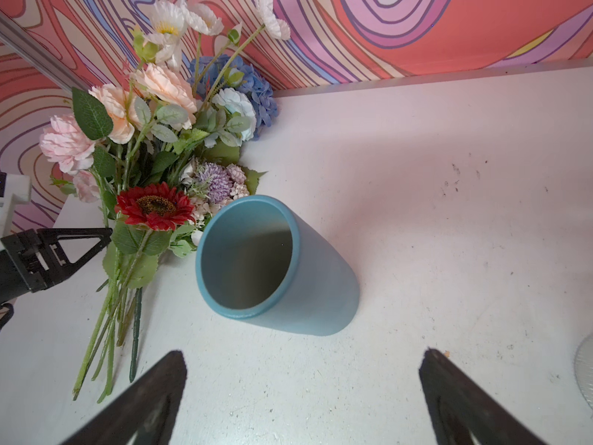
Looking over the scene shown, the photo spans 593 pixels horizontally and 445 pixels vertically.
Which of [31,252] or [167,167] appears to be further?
[167,167]

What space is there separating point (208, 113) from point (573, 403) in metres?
0.514

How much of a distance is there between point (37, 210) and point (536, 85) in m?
1.004

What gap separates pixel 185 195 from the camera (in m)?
0.359

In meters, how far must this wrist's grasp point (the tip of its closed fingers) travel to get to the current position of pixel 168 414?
0.045

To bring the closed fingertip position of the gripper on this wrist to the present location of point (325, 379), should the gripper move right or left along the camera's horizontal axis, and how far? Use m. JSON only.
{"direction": "right", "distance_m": 0.034}

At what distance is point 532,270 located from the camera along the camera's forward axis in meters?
0.276

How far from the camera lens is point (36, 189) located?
600 mm

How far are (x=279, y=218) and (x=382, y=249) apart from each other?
21.3 centimetres

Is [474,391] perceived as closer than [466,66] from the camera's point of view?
Yes

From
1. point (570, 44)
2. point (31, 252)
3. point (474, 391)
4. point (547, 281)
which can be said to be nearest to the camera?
point (474, 391)

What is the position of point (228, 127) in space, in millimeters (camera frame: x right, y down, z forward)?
(-106, -138, 389)

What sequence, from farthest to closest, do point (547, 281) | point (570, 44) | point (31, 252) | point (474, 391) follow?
point (570, 44)
point (31, 252)
point (547, 281)
point (474, 391)

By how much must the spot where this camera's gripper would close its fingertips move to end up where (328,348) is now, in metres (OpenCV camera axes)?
(0.039, 0.099, 0.219)

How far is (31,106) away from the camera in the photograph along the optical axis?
58.0cm

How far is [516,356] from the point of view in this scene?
25.5cm

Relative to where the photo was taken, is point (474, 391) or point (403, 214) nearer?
point (474, 391)

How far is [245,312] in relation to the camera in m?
0.136

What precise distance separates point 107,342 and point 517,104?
2.213 feet

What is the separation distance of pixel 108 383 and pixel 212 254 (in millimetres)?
379

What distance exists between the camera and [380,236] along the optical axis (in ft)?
1.120

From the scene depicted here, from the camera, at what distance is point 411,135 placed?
381mm

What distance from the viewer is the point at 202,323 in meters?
0.380

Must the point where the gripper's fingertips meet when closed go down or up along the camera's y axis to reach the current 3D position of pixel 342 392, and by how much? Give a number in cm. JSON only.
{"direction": "down", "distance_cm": 13.8}

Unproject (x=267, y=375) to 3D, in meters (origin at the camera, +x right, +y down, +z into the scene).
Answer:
(-0.038, 0.186, 0.326)

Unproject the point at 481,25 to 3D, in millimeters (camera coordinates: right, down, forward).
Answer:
(269, -267, 354)

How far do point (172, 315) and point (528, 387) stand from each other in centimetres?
45.7
